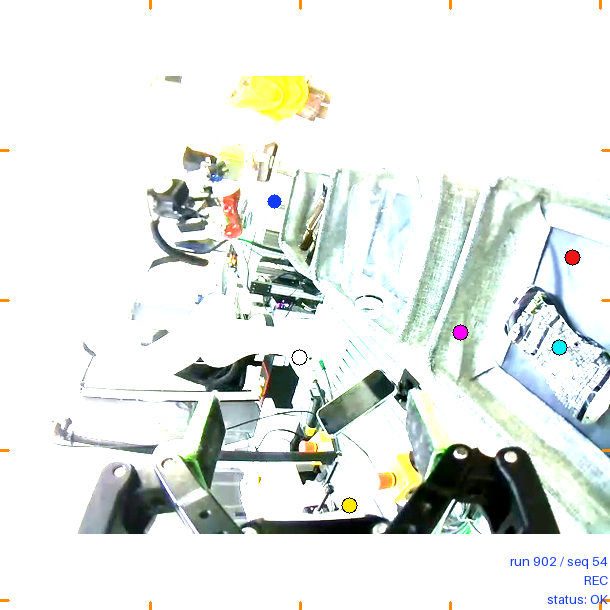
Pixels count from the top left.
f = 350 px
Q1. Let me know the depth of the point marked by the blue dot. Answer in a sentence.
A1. Seen from the camera, the point marked by the blue dot lies at a depth of 219.8 cm.

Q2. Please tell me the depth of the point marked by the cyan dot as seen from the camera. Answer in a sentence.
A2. Measured from the camera, the point marked by the cyan dot is 23.0 cm away.

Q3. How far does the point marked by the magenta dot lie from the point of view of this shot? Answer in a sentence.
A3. In camera coordinates, the point marked by the magenta dot has a depth of 34.1 cm.

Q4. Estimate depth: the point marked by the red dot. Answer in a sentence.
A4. The point marked by the red dot has a depth from the camera of 25.5 cm.

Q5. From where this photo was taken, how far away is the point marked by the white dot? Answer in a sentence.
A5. The point marked by the white dot is at a depth of 100.5 cm.

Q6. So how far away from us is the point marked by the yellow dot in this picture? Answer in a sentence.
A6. The camera depth at the point marked by the yellow dot is 72.4 cm.

